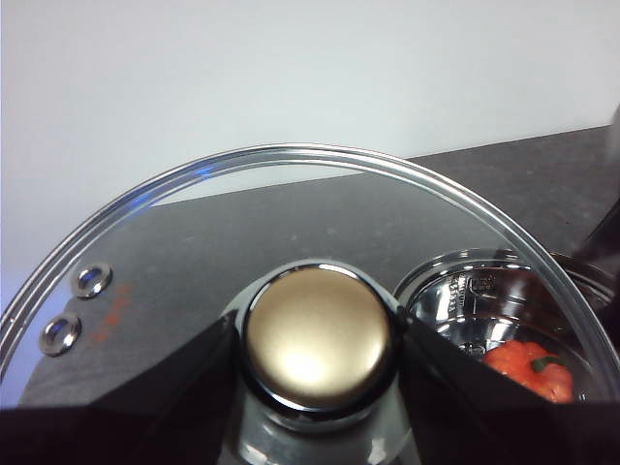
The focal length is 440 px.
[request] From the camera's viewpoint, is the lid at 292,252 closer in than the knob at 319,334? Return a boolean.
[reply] False
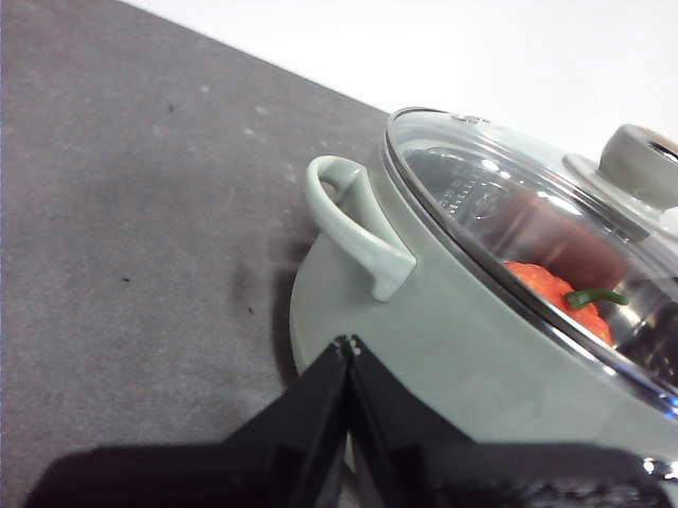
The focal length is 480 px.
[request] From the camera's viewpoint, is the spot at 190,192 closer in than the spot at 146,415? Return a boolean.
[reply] False
